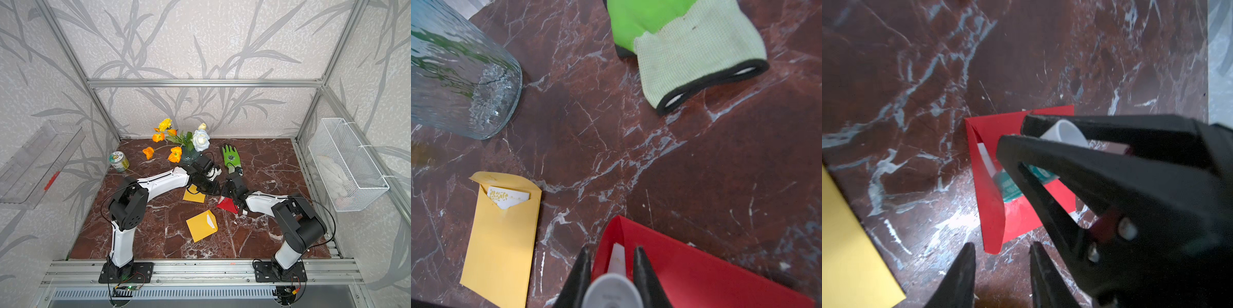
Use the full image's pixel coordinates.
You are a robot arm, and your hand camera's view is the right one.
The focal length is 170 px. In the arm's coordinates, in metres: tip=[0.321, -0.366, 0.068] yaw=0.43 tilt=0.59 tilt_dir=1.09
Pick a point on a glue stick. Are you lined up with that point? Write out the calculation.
Glue stick: at (1066, 133)
Going straight down, the gripper lands at: (972, 210)
Gap right in the picture ≈ 0.027 m
Gap up in the picture ≈ 0.060 m
Picture right, in the arm's axes = (cos(yaw), sin(yaw)) = (cos(0.43), sin(0.43)) = (0.909, 0.417)
Picture up, in the arm's axes = (-sin(yaw), cos(yaw)) = (-0.417, 0.909)
Move = gap right · picture right + gap up · picture up = 0.027 · (0.909, 0.417) + 0.060 · (-0.417, 0.909) = (0.000, 0.066) m
Goal = tip + move = (0.321, -0.366) + (0.000, 0.066) = (0.321, -0.300) m
Length of the move = √(0.000² + 0.066²) = 0.066 m
Lined up (within 0.02 m)? 0.066 ≥ 0.02, so no
